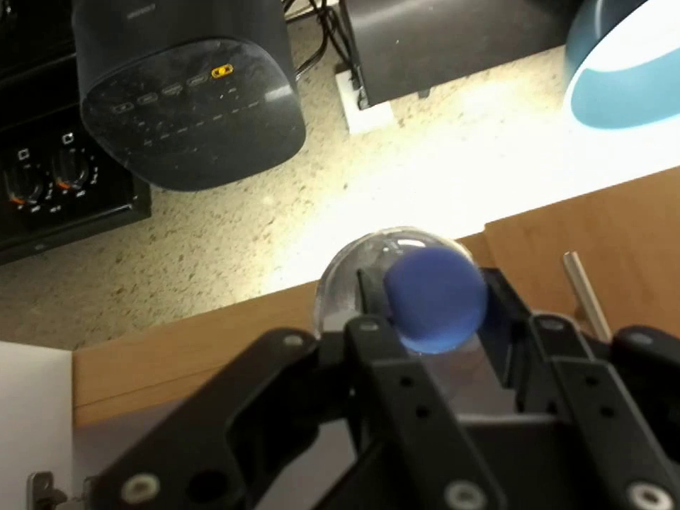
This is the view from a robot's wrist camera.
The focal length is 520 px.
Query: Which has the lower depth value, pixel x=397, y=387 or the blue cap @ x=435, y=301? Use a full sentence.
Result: Checking pixel x=397, y=387 against the blue cap @ x=435, y=301, the one with less depth is pixel x=397, y=387.
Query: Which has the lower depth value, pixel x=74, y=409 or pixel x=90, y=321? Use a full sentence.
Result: Checking pixel x=74, y=409 against pixel x=90, y=321, the one with less depth is pixel x=74, y=409.
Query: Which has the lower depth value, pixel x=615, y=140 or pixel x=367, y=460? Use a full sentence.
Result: Checking pixel x=615, y=140 against pixel x=367, y=460, the one with less depth is pixel x=367, y=460.
